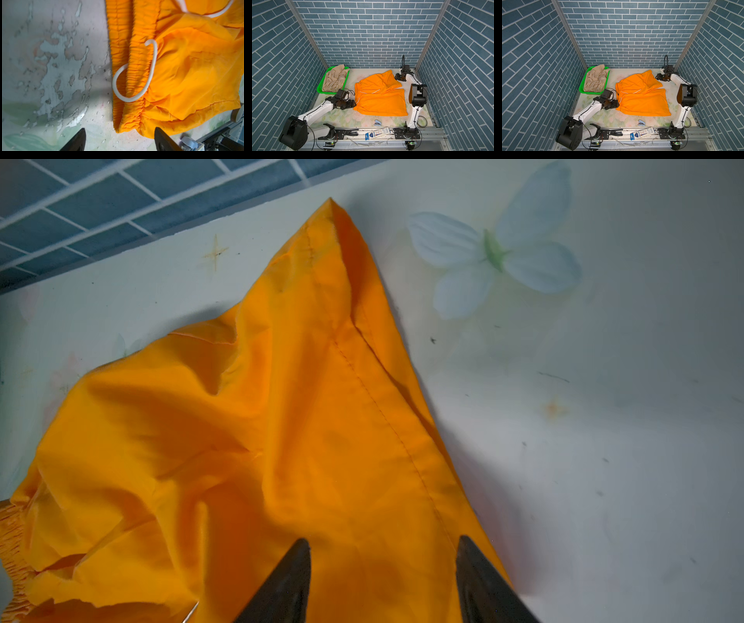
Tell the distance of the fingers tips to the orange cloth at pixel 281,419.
Approximately 0.118 metres.
